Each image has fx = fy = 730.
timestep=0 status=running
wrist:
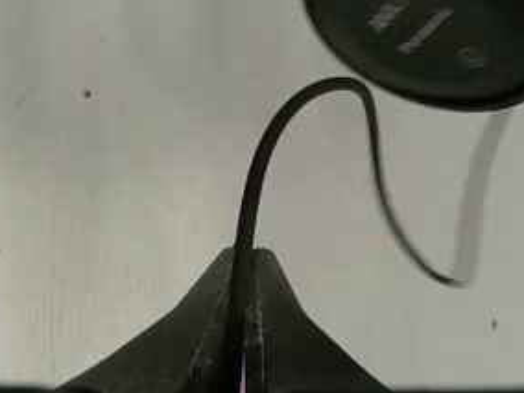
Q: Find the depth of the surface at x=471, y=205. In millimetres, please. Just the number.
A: 519
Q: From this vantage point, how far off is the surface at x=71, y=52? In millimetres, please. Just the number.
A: 387
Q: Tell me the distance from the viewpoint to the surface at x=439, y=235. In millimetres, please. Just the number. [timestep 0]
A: 503
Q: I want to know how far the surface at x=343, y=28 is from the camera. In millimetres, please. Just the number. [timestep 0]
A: 187
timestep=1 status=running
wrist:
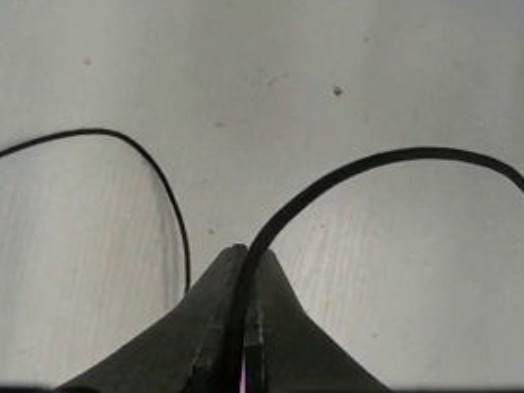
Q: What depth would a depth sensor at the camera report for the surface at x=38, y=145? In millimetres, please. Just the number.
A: 309
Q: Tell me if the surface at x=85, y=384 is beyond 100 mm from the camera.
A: no
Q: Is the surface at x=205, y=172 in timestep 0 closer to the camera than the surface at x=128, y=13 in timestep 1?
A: no
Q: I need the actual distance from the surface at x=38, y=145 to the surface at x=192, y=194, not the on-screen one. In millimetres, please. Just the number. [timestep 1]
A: 71
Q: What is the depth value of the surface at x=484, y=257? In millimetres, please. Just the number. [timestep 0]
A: 522
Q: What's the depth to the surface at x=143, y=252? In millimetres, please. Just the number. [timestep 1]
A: 327
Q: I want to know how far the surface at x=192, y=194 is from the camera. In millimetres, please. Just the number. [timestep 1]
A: 334
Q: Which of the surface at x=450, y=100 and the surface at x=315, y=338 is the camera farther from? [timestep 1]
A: surface at x=450, y=100
